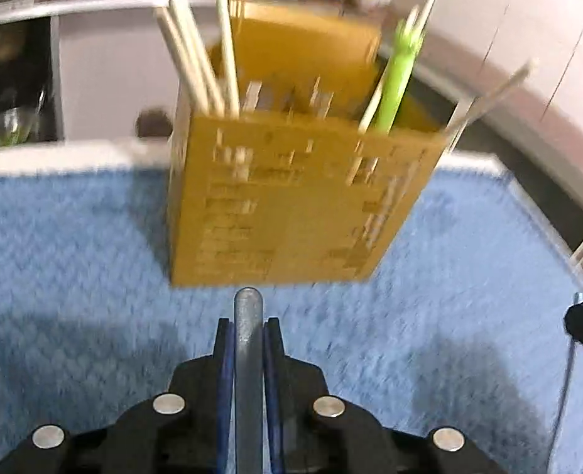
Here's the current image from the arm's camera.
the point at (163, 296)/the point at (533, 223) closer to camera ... The point at (163, 296).
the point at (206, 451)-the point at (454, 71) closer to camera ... The point at (206, 451).
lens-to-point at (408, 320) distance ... 286 millimeters.
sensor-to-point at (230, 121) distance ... 169 millimeters.
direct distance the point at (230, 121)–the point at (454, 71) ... 982 millimeters.
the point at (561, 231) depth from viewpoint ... 838 millimeters.
